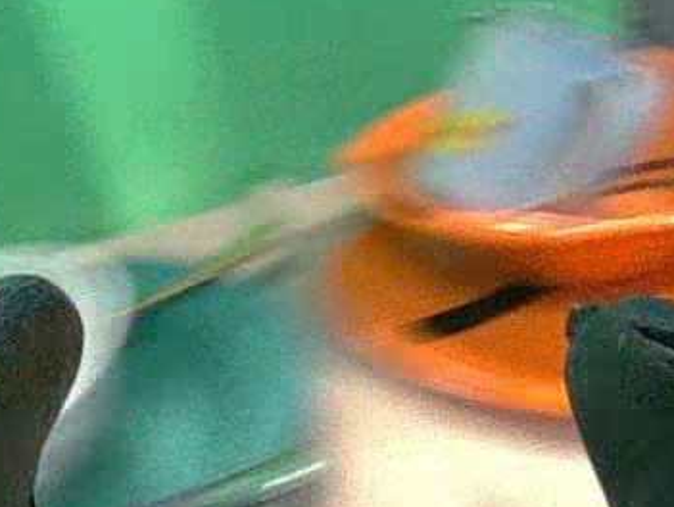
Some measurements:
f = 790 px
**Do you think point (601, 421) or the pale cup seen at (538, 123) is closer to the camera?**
Point (601, 421).

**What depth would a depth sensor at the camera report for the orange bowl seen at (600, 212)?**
29.0cm.

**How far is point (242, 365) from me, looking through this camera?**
28.9cm.

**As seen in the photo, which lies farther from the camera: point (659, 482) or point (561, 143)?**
Point (561, 143).

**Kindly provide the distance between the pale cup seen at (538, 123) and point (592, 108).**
1.8cm.

